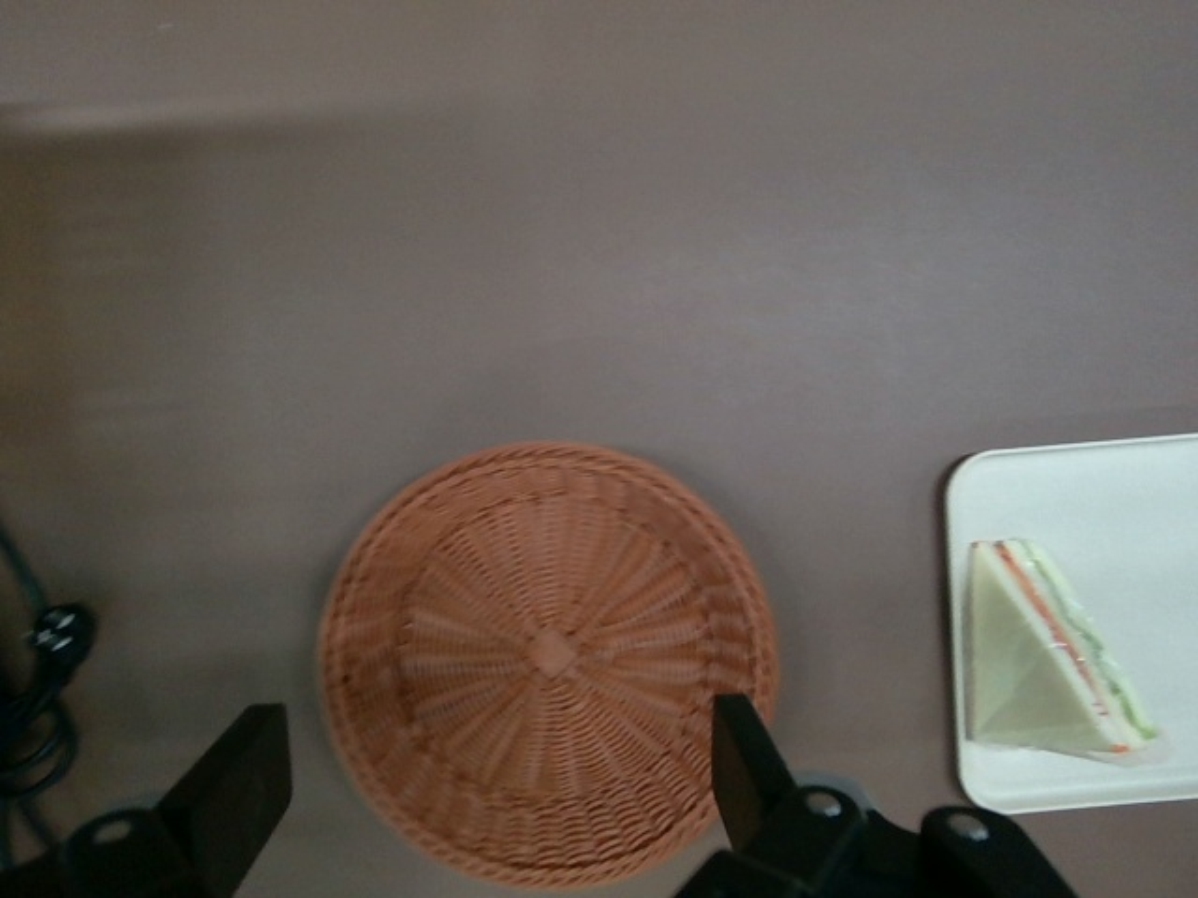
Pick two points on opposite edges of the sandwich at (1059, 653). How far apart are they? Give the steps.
Physical span ≈ 12.0 cm
Edge pixels: (1059, 577), (1059, 753)
Span in pixels = 753 − 577 = 176 px
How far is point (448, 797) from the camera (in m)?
0.494
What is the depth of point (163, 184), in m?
0.499
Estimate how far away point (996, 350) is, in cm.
51.1
